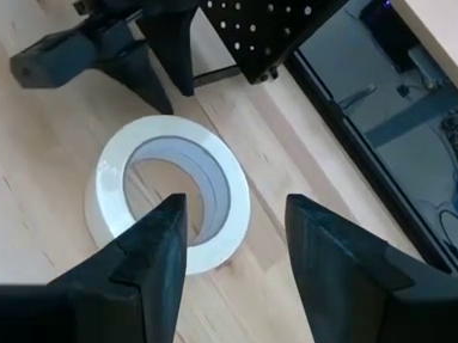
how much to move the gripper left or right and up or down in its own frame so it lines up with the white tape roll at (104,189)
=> It's 72 mm to the left and 58 mm down in the gripper's frame.
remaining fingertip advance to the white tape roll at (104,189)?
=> I'd say 120 mm.
